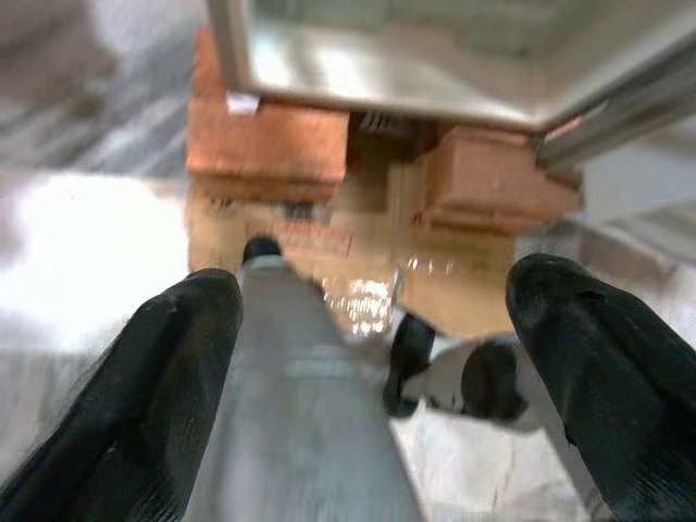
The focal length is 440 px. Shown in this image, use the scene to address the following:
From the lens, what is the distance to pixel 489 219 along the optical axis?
2.228 ft

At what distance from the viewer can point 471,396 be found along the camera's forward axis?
1.441 feet

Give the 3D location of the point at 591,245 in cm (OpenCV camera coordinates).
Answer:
(45.4, -3.0, 83.8)

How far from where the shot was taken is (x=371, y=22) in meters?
0.508

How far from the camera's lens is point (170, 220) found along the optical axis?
688 mm

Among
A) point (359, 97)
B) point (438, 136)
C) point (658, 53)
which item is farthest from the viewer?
point (438, 136)

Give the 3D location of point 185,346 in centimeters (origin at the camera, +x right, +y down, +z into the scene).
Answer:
(-2.6, 1.3, 6.9)

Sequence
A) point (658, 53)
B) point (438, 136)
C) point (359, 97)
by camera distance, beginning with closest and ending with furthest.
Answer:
point (658, 53) < point (359, 97) < point (438, 136)

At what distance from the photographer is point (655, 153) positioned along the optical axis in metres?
0.446

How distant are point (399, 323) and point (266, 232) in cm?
26.6

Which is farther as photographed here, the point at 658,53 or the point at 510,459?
the point at 510,459

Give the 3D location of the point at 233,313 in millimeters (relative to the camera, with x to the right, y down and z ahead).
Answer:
(-26, 12, 99)

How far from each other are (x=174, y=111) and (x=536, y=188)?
0.561m

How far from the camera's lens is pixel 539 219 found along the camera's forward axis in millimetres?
659

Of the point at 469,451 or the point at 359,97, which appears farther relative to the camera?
the point at 469,451

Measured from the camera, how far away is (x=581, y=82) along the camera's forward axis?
19.88 inches

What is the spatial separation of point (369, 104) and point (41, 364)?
1.944ft

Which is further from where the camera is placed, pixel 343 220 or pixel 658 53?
pixel 343 220

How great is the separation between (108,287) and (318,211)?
34.0 cm

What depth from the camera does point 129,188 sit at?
2.229ft

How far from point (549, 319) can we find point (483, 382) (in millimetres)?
371

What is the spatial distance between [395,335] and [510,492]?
35.1 cm

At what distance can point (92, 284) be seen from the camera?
2.174 ft
